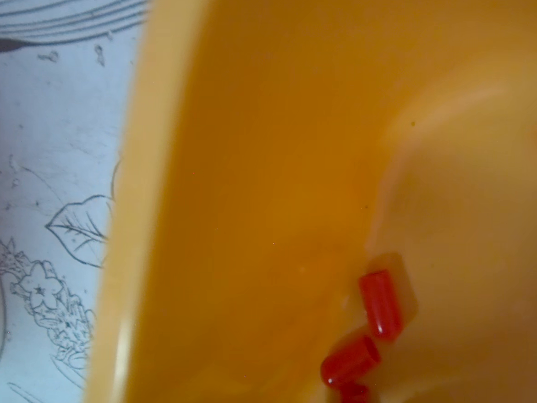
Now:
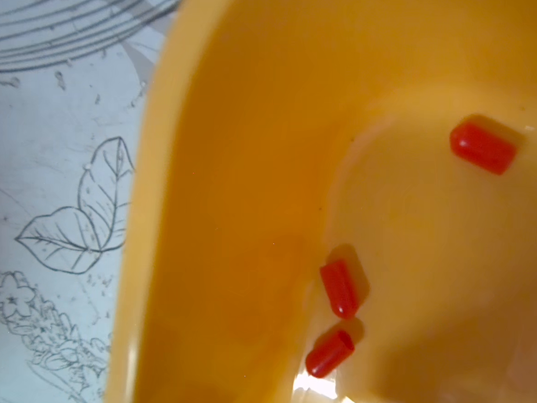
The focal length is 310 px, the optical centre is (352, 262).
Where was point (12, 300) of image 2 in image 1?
[40, 291]
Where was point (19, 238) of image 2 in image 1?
[49, 226]
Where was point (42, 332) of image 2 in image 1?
[67, 327]
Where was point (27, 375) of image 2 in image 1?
[50, 370]
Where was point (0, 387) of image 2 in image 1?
[23, 379]
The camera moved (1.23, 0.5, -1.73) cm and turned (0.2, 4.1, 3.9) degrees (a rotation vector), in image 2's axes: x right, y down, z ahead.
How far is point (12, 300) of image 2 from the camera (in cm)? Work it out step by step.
Match in image 1: (40, 291)
Lens distortion: small
With the camera's turn undone = (40, 291) rotated by (-0.2, -4.1, -3.9) degrees = (-5, 318)
Disparity in y = 318 - 300 = 18 px
Pixels from centre = 318 - 262 = 56 px
Depth = (focal length × move down - pixels from centre × move ahead) / disparity = (310 × 0.5 - 56 × (-1.73)) / 18 = (155 - (-96.88)) / 18 = 251.88 / 18 = 14.0 cm
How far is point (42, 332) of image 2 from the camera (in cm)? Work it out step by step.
Match in image 1: (67, 327)
Lens distortion: small
With the camera's turn undone = (67, 327) rotated by (-0.2, -4.1, -3.9) degrees = (29, 354)
Disparity in y = 354 - 332 = 22 px
Pixels from centre = 354 - 262 = 92 px
Depth = (focal length × move down - pixels from centre × move ahead) / disparity = (310 × 0.5 - 92 × (-1.73)) / 22 = (155 - (-159.16)) / 22 = 314.16 / 22 = 14.3 cm
